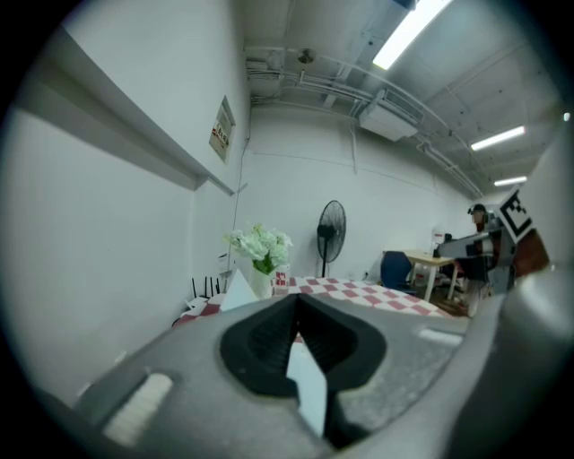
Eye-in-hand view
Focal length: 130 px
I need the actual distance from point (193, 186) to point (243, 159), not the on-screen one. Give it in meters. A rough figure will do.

about 1.0 m

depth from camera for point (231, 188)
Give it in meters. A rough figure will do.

about 1.5 m

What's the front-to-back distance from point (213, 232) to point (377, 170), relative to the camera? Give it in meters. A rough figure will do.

about 0.8 m

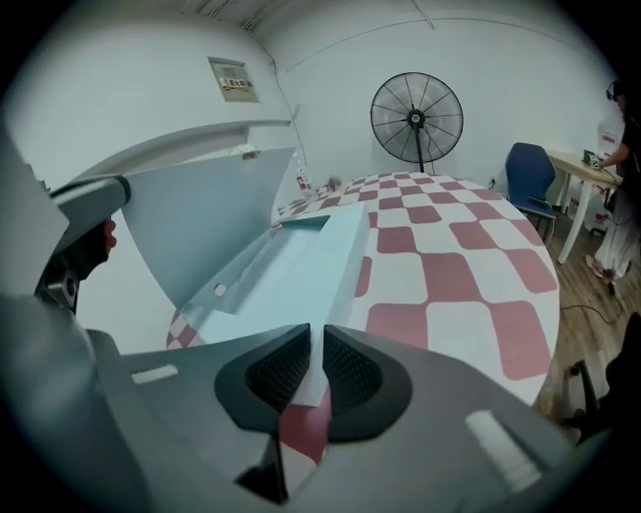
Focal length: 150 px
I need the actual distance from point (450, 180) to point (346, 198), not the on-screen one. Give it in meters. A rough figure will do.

about 0.4 m

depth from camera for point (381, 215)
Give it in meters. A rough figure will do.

about 0.3 m

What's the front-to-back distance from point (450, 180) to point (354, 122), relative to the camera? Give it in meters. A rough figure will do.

about 0.9 m

